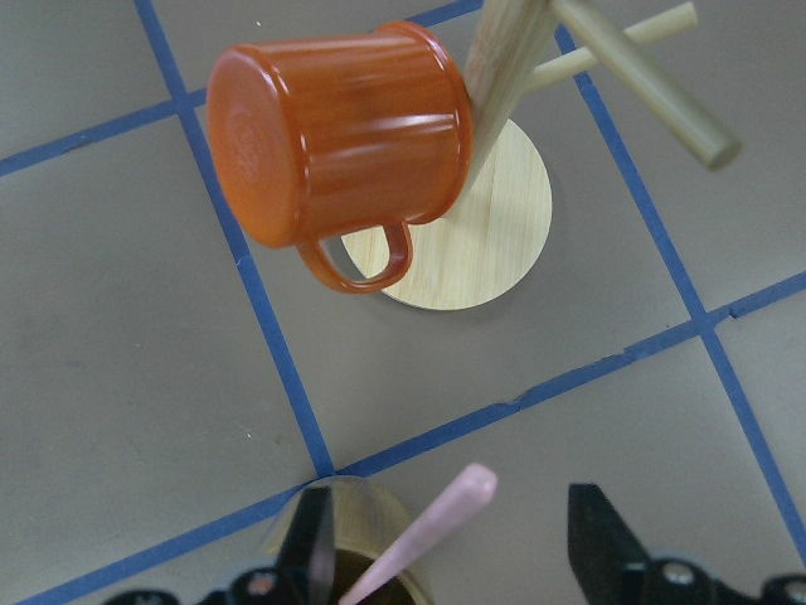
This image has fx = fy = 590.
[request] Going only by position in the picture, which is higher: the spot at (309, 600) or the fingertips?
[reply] The fingertips.
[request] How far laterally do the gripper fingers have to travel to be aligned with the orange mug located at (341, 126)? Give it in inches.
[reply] Left: 1.2 inches.
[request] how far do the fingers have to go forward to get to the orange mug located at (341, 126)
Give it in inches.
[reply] 1.2 inches.
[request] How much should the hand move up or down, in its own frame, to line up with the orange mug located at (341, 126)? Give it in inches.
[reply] Up: 4.3 inches.
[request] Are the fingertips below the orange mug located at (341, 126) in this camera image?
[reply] Yes.
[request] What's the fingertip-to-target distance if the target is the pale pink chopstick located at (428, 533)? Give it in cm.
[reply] 1.3 centimetres.
